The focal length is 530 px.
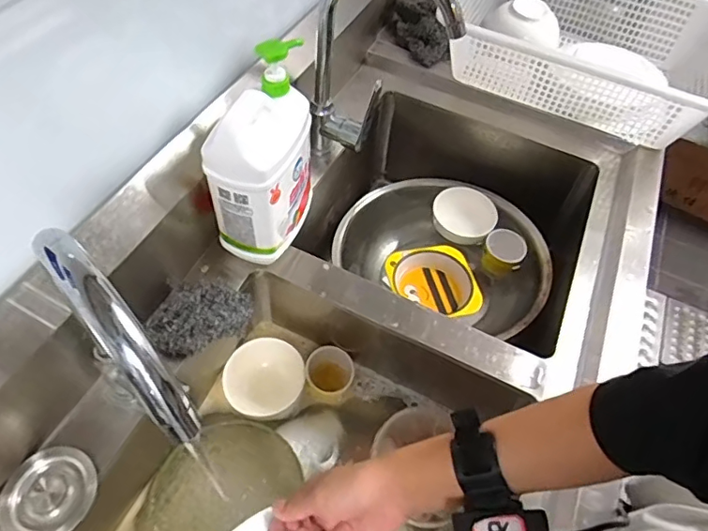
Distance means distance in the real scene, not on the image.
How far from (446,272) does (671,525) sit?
472 millimetres

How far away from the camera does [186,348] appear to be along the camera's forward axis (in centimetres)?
63.0

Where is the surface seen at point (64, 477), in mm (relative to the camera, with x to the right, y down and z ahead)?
(-285, 205, 553)

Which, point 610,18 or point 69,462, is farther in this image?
point 610,18

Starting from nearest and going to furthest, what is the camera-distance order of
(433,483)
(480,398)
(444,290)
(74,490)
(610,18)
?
(433,483)
(74,490)
(480,398)
(444,290)
(610,18)

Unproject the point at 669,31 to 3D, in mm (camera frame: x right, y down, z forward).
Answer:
(609, -453, 971)

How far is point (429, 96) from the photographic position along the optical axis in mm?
948

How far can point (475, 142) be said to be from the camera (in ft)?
3.165

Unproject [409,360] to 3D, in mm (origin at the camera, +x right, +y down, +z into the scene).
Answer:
(82, 136, 800)

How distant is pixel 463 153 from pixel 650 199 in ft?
1.094

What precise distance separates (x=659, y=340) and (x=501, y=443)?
1.409 metres

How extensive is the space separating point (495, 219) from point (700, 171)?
41.48 inches

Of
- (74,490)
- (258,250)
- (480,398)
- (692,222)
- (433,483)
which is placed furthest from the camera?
(692,222)

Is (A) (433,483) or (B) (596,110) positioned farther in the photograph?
(B) (596,110)

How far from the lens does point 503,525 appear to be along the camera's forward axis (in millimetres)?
414

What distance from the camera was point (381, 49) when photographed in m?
0.992

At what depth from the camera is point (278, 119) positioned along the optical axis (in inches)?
22.64

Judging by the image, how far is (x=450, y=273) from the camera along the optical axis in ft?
2.937

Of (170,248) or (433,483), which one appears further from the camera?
(170,248)

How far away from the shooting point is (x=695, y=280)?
1687 millimetres

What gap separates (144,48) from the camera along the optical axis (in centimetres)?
65.8

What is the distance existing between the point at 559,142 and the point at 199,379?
2.261 feet

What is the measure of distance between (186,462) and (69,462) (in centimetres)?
19.0
